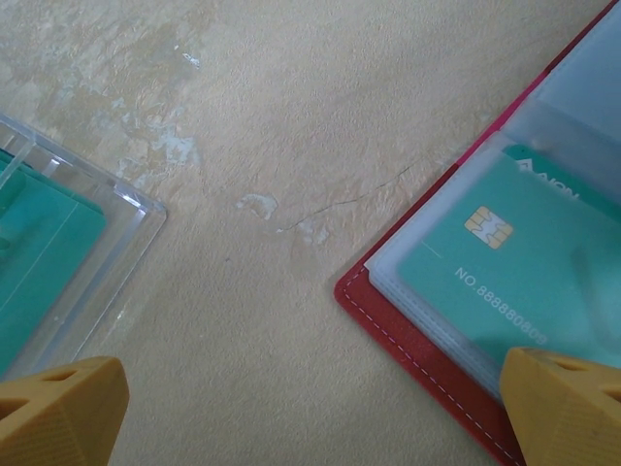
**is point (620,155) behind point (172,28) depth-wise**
No

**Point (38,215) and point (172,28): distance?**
104 millimeters

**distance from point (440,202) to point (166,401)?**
106 millimeters

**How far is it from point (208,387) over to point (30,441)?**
59 millimeters

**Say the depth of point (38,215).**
123 millimeters

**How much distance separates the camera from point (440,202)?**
112 millimeters

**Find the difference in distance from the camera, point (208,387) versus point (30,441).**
55 millimeters

